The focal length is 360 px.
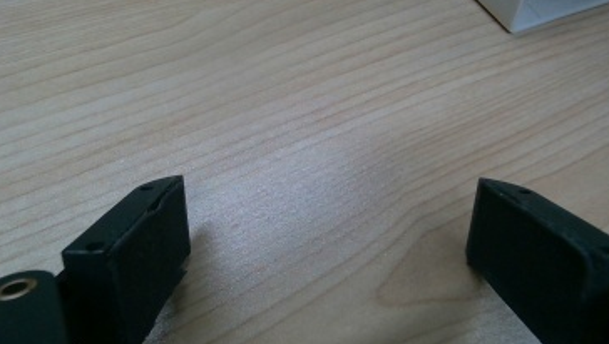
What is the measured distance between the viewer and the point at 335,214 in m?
0.11

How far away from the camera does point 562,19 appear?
0.15 metres

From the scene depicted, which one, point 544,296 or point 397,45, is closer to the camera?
point 544,296

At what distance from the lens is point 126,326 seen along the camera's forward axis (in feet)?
0.19

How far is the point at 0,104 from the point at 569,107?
20.4 centimetres

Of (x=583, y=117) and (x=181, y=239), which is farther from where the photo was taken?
(x=583, y=117)

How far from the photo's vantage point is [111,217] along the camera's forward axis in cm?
6.8

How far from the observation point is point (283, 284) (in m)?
0.10

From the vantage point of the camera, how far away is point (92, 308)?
5.7cm

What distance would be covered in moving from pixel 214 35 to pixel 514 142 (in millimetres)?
118

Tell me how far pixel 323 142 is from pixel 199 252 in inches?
2.07

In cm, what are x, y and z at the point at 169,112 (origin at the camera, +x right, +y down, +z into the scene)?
(-4.8, -2.1, 12.6)

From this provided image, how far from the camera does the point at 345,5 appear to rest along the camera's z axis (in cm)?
15.7

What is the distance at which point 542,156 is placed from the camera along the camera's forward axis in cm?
12.1

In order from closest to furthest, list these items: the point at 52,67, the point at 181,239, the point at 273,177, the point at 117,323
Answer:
the point at 117,323, the point at 181,239, the point at 273,177, the point at 52,67

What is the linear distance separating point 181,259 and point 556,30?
0.551 feet

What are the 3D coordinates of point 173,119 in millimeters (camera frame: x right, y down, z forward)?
(-46, -18, 125)

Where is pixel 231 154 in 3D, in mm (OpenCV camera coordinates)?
(-24, -6, 118)

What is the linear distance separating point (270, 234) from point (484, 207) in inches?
2.21

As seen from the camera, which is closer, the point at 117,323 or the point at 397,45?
the point at 117,323

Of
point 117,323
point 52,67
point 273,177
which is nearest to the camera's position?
point 117,323

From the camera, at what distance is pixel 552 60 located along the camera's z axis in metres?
0.14

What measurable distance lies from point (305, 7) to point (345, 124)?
2.51 inches
